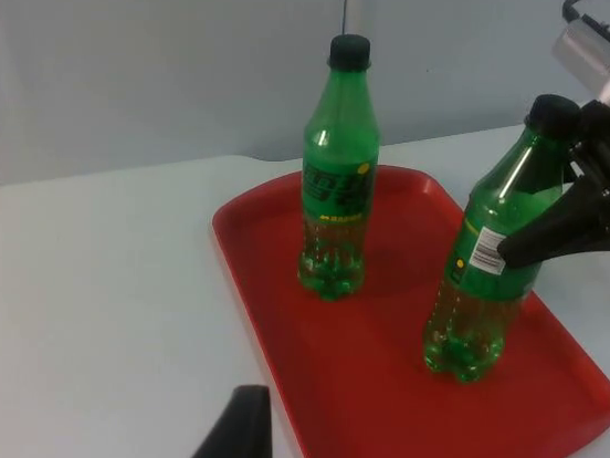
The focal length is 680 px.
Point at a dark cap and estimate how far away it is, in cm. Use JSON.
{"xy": [349, 50], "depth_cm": 47.8}
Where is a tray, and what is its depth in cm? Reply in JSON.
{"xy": [385, 426], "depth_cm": 52.2}
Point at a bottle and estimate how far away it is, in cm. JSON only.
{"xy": [482, 293], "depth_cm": 48.8}
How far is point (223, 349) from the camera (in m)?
0.578
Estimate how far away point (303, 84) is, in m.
0.774
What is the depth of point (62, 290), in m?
0.629
